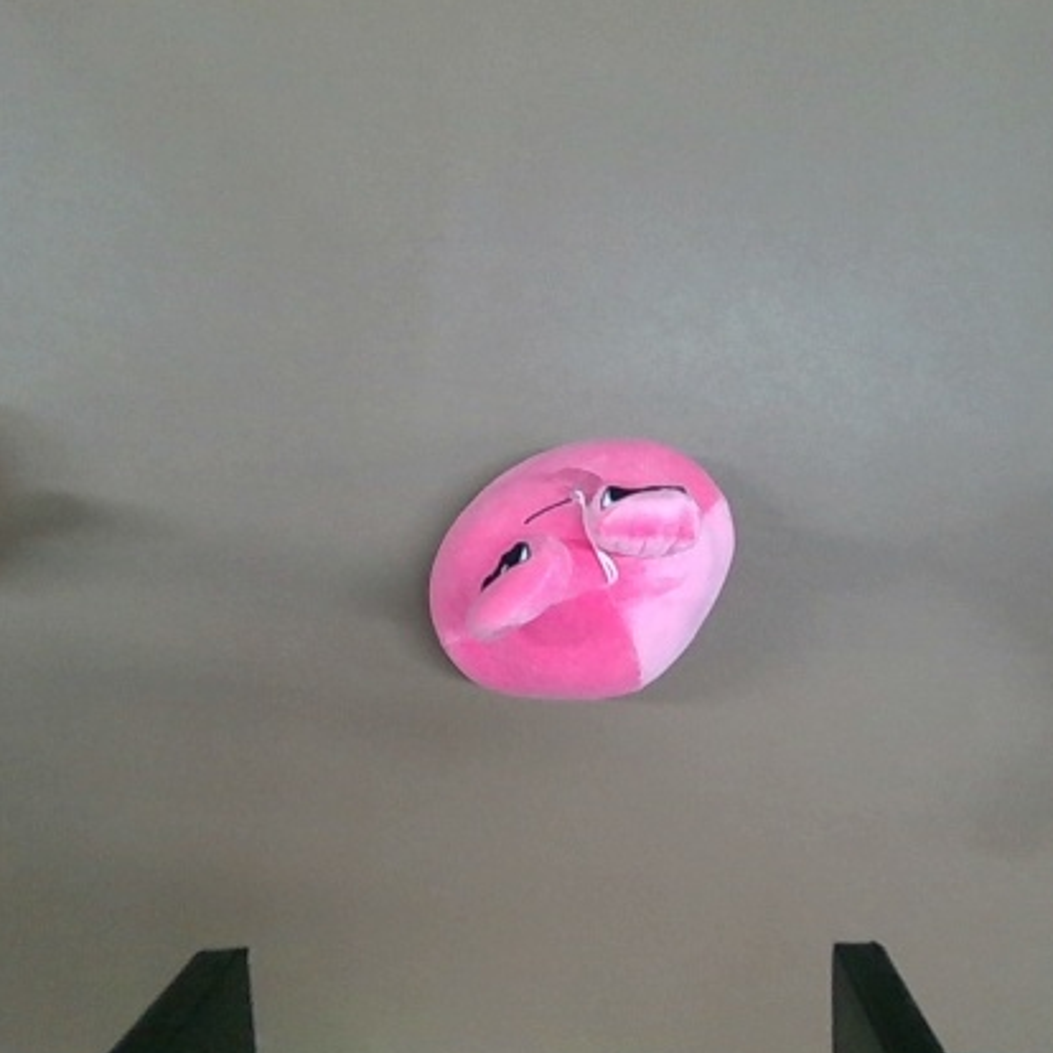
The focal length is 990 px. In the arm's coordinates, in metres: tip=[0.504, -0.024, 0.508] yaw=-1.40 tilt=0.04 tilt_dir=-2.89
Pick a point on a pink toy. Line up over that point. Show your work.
Pink toy: at (583, 565)
Going straight down, the gripper lands at: (579, 605)
Offset right in the picture ≈ 0.003 m
Offset up in the picture ≈ 0.023 m
Picture right, in the arm's axes = (cos(yaw), sin(yaw)) = (cos(-1.40), sin(-1.40)) = (0.170, -0.985)
Picture up, in the arm's axes = (-sin(yaw), cos(yaw)) = (0.985, 0.170)
Move = offset right · picture right + offset up · picture up = 0.003 · (0.170, -0.985) + 0.023 · (0.985, 0.170) = (0.023, 0.001) m
Goal = tip + move = (0.504, -0.024) + (0.023, 0.001) = (0.527, -0.023) m
Length of the move = √(0.023² + 0.001²) = 0.023 m
Lined up to begin with (within 0.02 m)? 0.023 ≥ 0.02, so no
